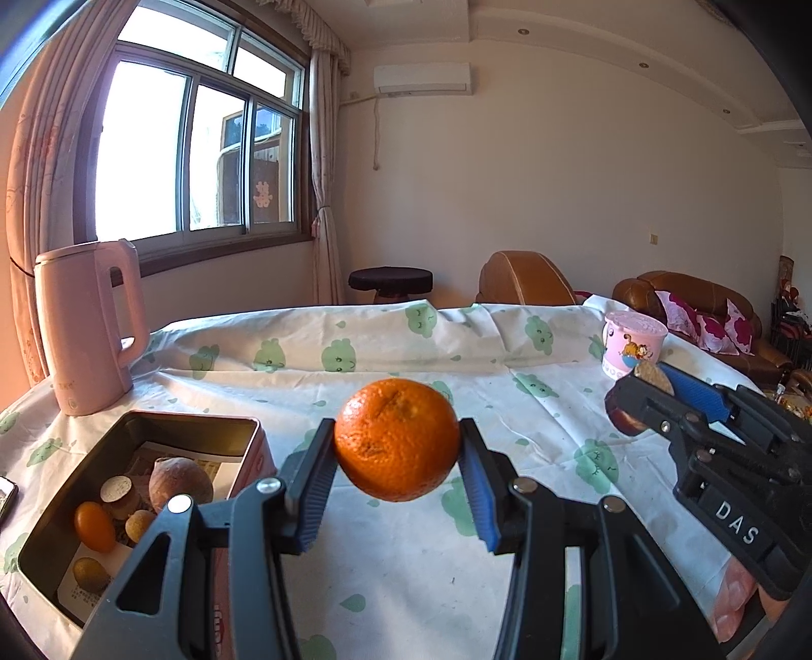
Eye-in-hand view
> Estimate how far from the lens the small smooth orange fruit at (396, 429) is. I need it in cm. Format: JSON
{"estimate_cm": 9.6}
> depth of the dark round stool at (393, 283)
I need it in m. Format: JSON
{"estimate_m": 1.998}
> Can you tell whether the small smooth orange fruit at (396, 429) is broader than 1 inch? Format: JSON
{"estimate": true}
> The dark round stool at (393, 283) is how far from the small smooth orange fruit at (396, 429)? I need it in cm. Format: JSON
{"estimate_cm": 195.4}
